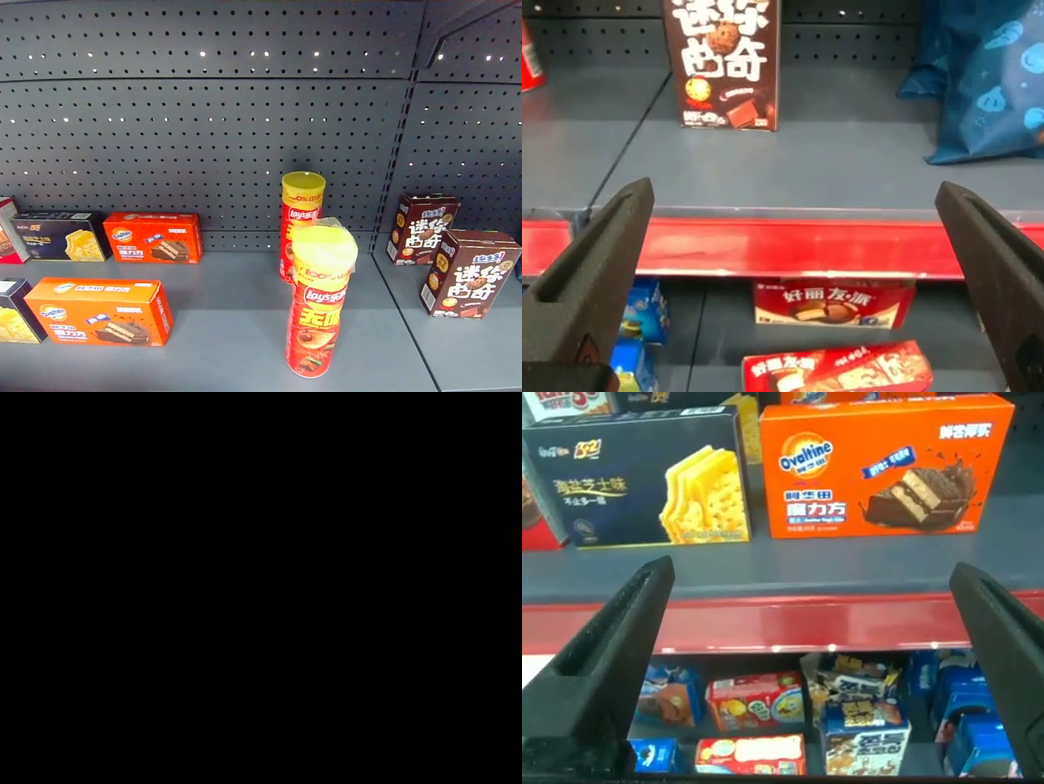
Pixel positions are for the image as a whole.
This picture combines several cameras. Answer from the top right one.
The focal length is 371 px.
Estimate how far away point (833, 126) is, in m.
0.360
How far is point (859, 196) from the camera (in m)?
0.271
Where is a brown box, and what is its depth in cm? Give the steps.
Pixel: (722, 62)
Opposite edges: (672, 65), (777, 65)
Span in pixels = 777 - 672 = 105 px
True span ≈ 9.2 cm
Depth = focal length * true span / span in pixels = 371 * 9.2 / 105 = 32.5 cm
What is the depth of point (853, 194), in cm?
27.2
